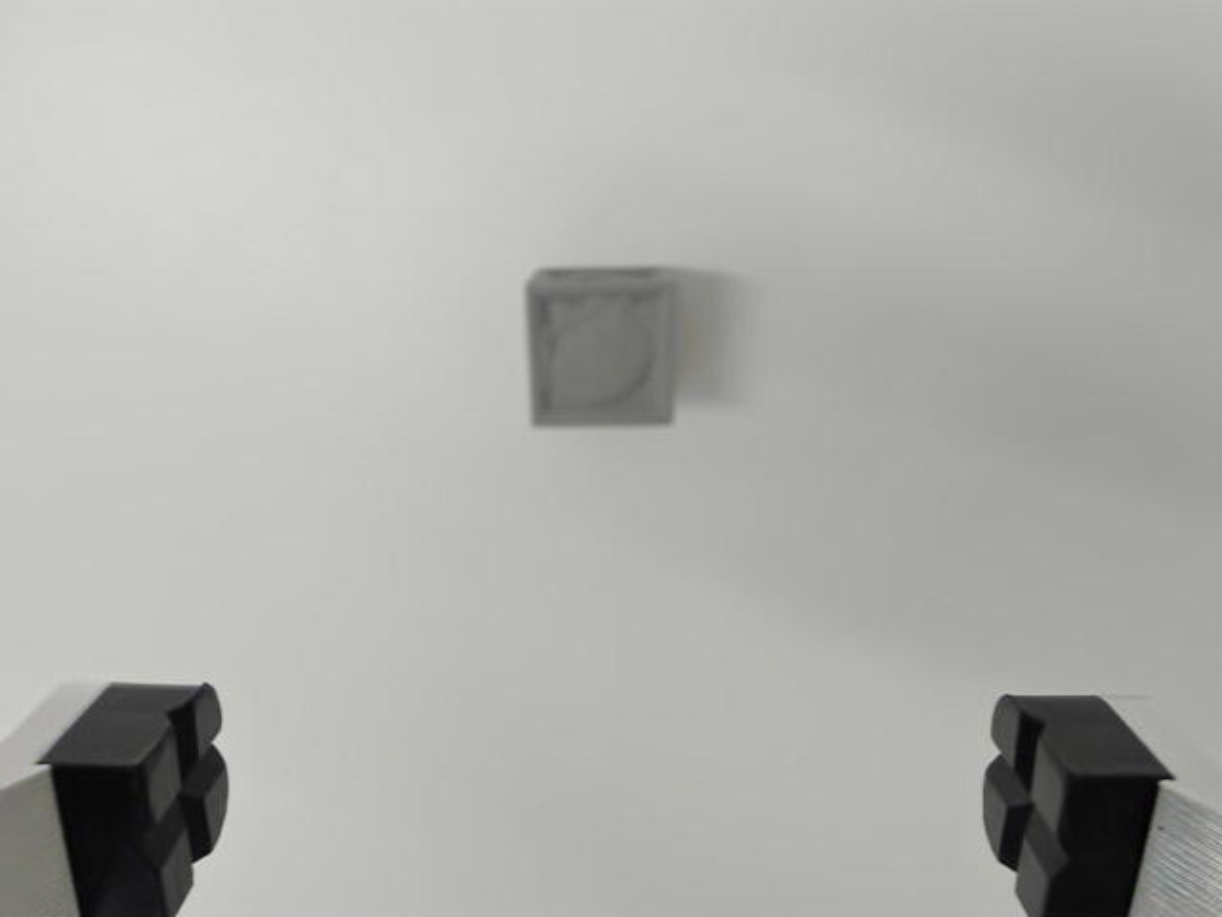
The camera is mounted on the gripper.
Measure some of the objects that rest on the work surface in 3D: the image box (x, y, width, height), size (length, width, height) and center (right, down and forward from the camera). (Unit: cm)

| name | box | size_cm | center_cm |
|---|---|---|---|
| gray cube | [527, 267, 149, 159] | [5.3, 5.2, 4.8] | [-0.3, -4.5, 37.5] |

